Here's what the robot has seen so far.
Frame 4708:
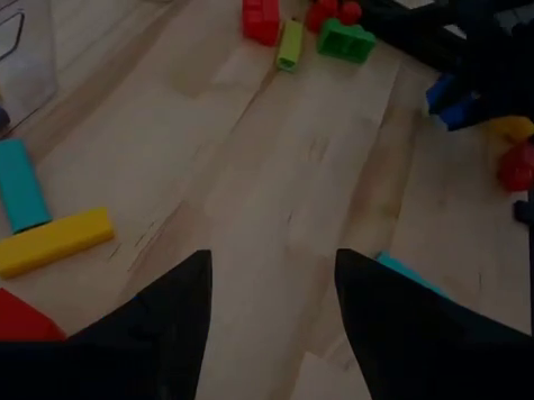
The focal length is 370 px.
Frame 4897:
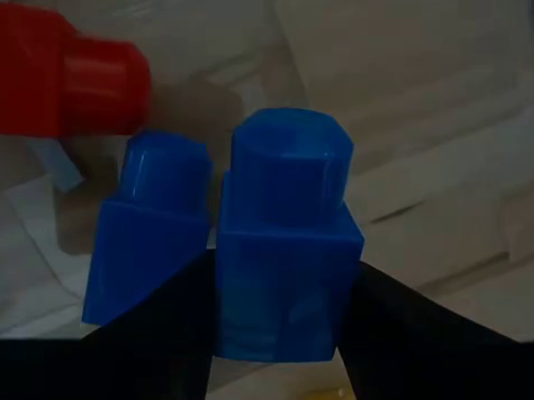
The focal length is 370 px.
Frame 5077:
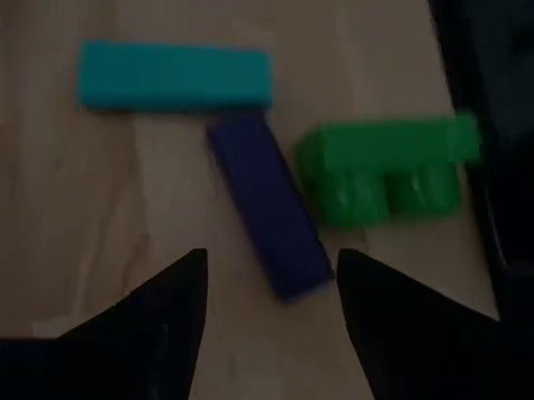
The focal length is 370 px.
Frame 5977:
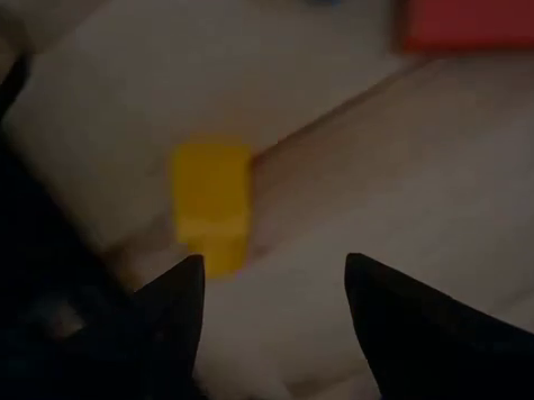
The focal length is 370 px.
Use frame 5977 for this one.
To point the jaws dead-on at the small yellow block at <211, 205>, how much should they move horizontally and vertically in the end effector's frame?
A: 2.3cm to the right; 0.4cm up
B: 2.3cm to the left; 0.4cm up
B

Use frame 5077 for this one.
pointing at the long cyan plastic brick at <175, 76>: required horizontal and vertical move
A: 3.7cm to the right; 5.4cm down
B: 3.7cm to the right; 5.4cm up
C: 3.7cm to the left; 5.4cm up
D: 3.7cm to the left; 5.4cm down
C

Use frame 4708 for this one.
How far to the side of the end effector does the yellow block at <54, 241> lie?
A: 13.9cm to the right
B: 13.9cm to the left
B

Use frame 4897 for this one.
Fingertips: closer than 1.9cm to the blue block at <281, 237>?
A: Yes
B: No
B

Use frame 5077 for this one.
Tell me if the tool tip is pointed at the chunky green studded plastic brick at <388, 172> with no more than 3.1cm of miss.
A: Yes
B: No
B

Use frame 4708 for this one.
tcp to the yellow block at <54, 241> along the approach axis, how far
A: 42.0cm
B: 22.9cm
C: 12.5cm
C

